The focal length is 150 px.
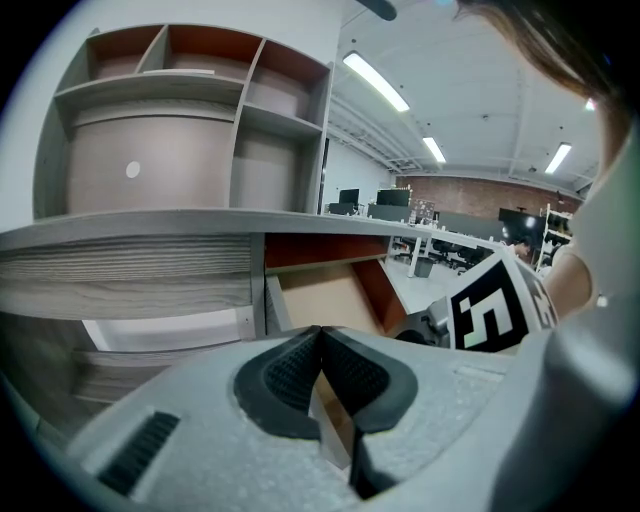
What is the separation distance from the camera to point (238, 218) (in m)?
0.071

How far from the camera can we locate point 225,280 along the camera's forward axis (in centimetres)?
11.5

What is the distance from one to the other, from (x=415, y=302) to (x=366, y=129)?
3408 mm

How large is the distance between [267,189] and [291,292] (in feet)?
1.360

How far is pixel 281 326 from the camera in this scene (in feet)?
0.390

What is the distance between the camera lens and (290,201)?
1.755ft

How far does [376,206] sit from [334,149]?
2.146 m

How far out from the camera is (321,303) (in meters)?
0.212

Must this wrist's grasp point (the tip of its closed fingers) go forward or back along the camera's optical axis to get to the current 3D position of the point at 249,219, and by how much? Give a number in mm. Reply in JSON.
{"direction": "back", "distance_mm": 36}

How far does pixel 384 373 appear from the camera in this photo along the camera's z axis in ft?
0.167

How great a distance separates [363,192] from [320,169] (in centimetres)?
436.4

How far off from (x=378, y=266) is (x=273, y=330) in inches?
7.53

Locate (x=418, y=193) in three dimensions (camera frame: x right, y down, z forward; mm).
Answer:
(3303, -2042, 4373)

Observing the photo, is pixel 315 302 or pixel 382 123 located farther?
pixel 382 123

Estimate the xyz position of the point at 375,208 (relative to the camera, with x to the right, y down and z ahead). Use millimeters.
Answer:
(964, -799, 2504)

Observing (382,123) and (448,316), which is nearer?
(448,316)

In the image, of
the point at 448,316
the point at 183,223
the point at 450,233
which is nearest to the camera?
the point at 183,223

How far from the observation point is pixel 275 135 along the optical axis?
42.3 cm

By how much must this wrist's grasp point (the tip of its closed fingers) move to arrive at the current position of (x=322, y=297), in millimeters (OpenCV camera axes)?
(-5, 12, 108)

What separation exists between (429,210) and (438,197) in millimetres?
2994

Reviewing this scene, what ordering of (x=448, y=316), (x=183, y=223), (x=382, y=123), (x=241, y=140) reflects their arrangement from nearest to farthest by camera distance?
(x=183, y=223)
(x=448, y=316)
(x=241, y=140)
(x=382, y=123)

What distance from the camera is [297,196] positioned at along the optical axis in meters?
0.539

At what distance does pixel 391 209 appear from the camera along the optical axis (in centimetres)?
224.6

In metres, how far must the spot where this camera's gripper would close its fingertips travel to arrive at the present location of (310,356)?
0.030

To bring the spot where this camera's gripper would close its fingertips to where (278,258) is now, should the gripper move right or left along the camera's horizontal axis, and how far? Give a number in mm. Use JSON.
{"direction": "left", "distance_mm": 47}

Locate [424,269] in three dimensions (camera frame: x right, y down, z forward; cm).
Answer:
(166.0, 25.2, 212.8)

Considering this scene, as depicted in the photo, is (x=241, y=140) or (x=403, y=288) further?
(x=403, y=288)
